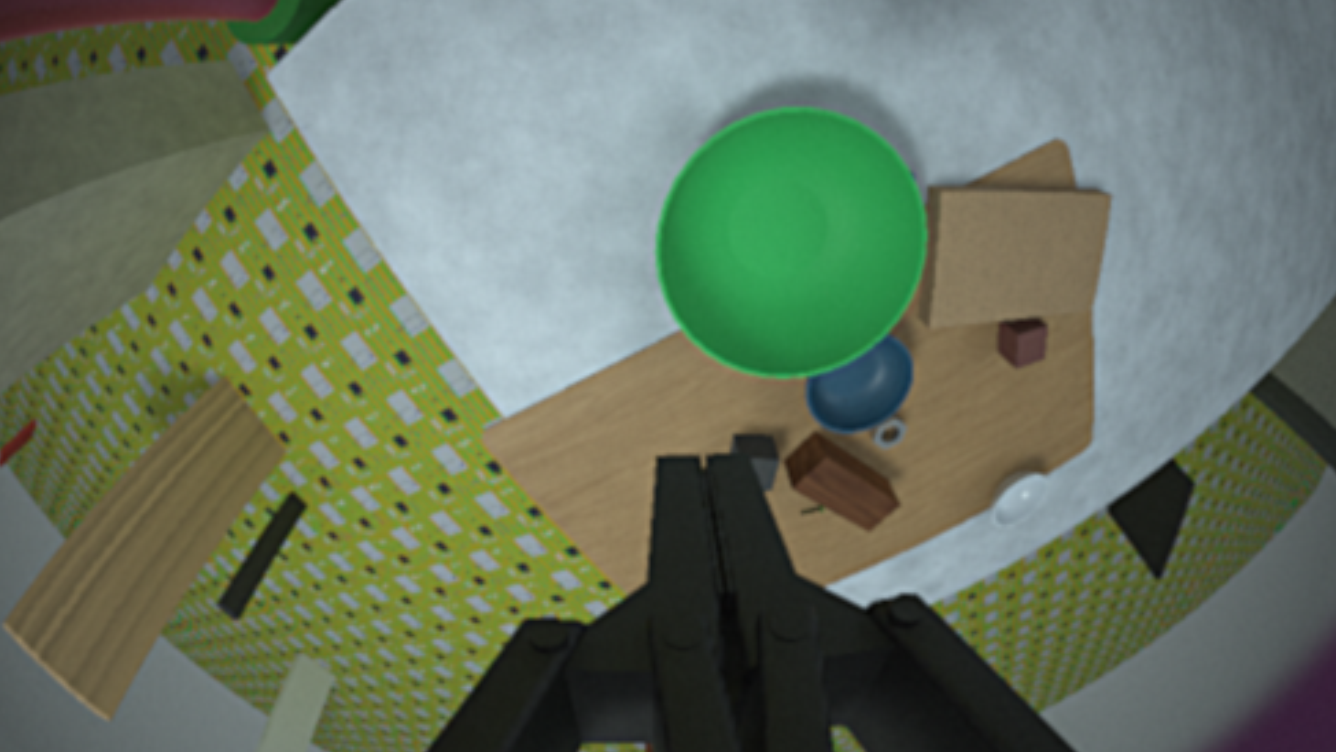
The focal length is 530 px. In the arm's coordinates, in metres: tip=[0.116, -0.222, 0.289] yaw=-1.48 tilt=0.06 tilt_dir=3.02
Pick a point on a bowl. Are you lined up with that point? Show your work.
Bowl: at (791, 242)
Going straight down, the gripper lands at: (658, 182)
Offset right in the image ≈ 0.103 m
Offset up in the image ≈ -0.047 m
Image right, in the arm's axes = (cos(yaw), sin(yaw)) = (cos(-1.48), sin(-1.48)) = (0.091, -0.996)
Image up, in the arm's axes = (-sin(yaw), cos(yaw)) = (0.996, 0.091)
Move = offset right * image right + offset up * image up = 0.103 * (0.091, -0.996) + (-0.047) * (0.996, 0.091) = (-0.037, -0.107) m
New position = tip + move = (0.116, -0.222) + (-0.037, -0.107) = (0.079, -0.329) m
Length of the move = sqrt((-0.037)^2 + (-0.107)^2) = 0.113 m
Lined up (within 0.02 m)? 0.113 >= 0.02, so no
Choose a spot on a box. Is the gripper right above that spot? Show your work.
Box: at (1010, 253)
Going straight down, the gripper lands at: (658, 182)
Offset right in the image ≈ 0.304 m
Offset up in the image ≈ -0.041 m
Image right, in the arm's axes = (cos(yaw), sin(yaw)) = (cos(-1.48), sin(-1.48)) = (0.091, -0.996)
Image up, in the arm's axes = (-sin(yaw), cos(yaw)) = (0.996, 0.091)
Move = offset right * image right + offset up * image up = 0.304 * (0.091, -0.996) + (-0.041) * (0.996, 0.091) = (-0.013, -0.307) m
New position = tip + move = (0.116, -0.222) + (-0.013, -0.307) = (0.103, -0.529) m
Length of the move = sqrt((-0.013)^2 + (-0.307)^2) = 0.307 m
Lined up (within 0.02 m)? 0.307 >= 0.02, so no
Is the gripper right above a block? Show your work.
Block: at (761, 454)
Going straight down, the gripper lands at: (658, 182)
Offset right in the image ≈ 0.089 m
Offset up in the image ≈ -0.231 m
Image right, in the arm's axes = (cos(yaw), sin(yaw)) = (cos(-1.48), sin(-1.48)) = (0.091, -0.996)
Image up, in the arm's axes = (-sin(yaw), cos(yaw)) = (0.996, 0.091)
Move = offset right * image right + offset up * image up = 0.089 * (0.091, -0.996) + (-0.231) * (0.996, 0.091) = (-0.222, -0.110) m
New position = tip + move = (0.116, -0.222) + (-0.222, -0.110) = (-0.106, -0.332) m
Length of the move = sqrt((-0.222)^2 + (-0.110)^2) = 0.248 m
Lined up (within 0.02 m)? 0.248 >= 0.02, so no
